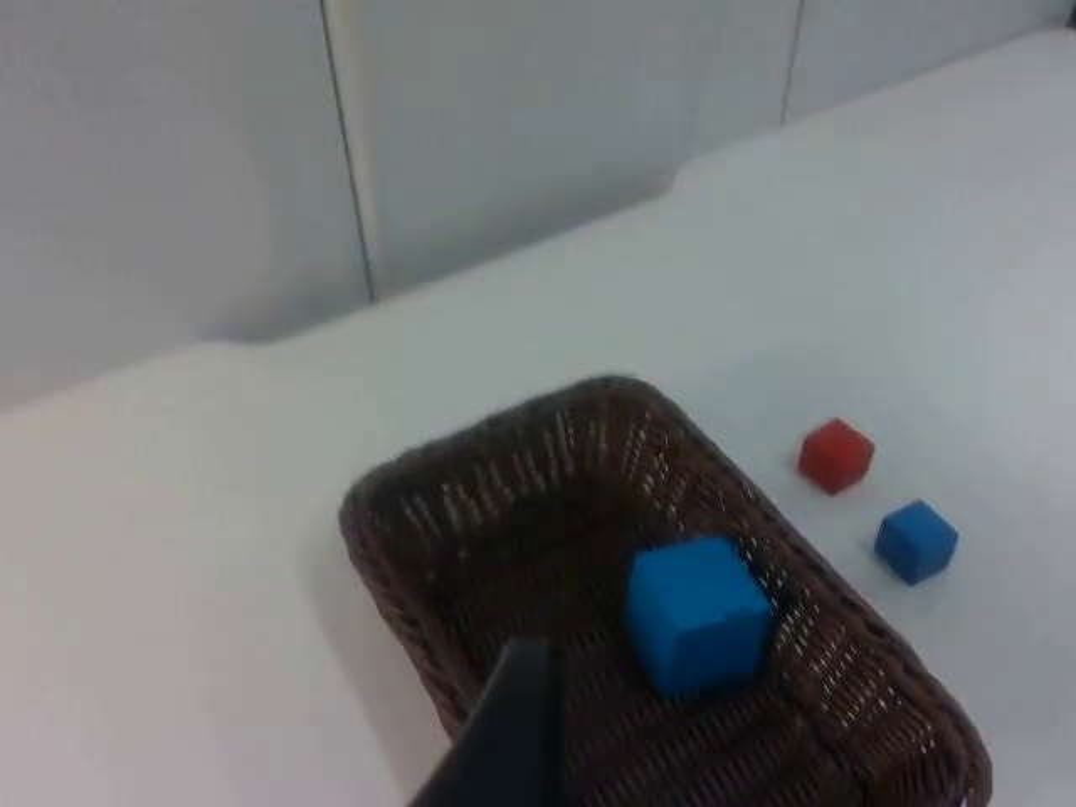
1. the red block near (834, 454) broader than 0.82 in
Yes.
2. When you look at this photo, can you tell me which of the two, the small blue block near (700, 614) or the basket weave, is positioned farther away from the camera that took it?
basket weave
